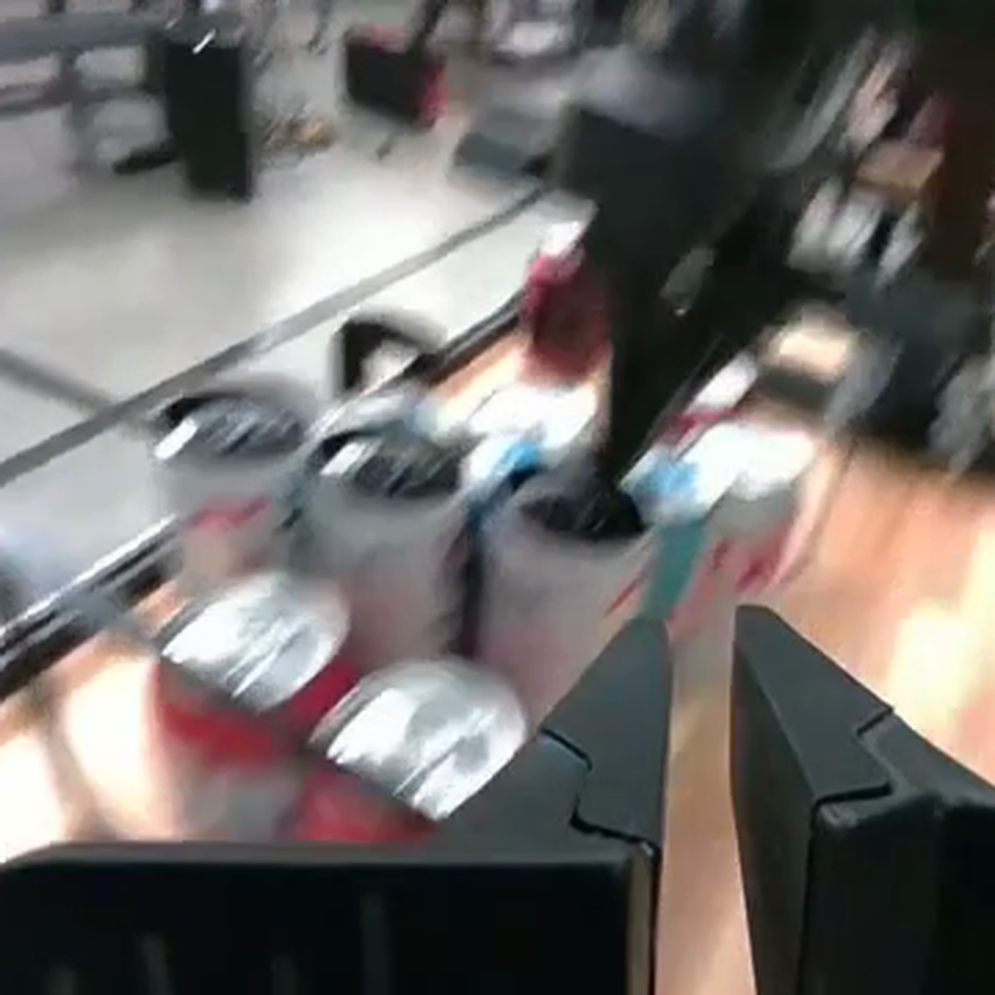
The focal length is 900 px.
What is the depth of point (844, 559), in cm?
63.0
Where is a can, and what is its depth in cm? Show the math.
Pixel: (252, 678)
Edges: (153, 706), (333, 706)
Apparent size = 333 − 153 = 180 px
Real size ≈ 5.5 cm
Depth = focal length × real size ÷ apparent size = 900 × 5.5 ÷ 180 = 27.5 cm
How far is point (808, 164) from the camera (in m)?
0.274
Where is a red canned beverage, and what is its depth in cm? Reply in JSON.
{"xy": [228, 454], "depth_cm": 30.2}
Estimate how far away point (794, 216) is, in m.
0.284
